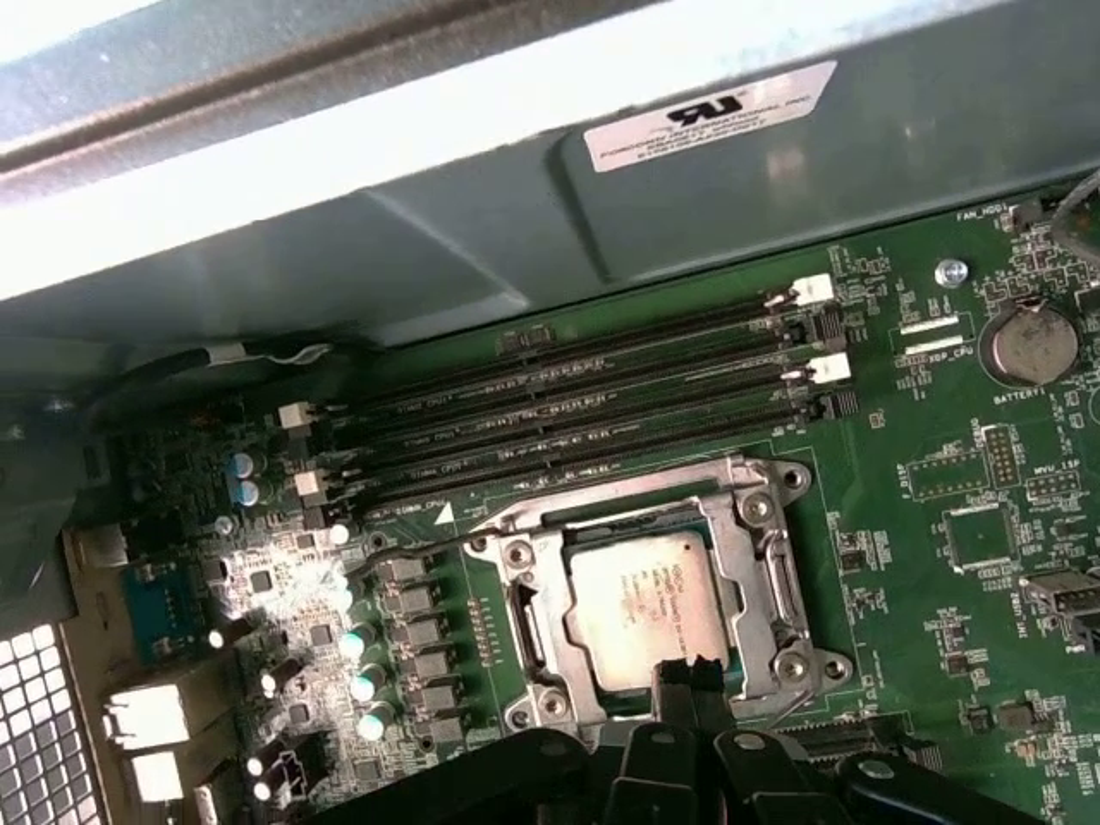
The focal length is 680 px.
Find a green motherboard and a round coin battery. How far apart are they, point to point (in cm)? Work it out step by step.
Green motherboard: pixel (928, 447), depth: about 18.5 cm
Round coin battery: pixel (1028, 341), depth: about 17.5 cm
Offset across the image: about 3.4 cm
Depth offset = 18.5 - 17.5 = 1.0 cm
Straight-line distance = sqrt(offset across the image^2 + depth offset^2) = sqrt(3.4^2 + 1.0^2) = 3.5 cm
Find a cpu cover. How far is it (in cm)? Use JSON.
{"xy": [767, 569], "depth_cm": 18.8}
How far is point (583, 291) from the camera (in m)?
0.183
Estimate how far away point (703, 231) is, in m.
0.151
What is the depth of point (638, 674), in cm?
19.4
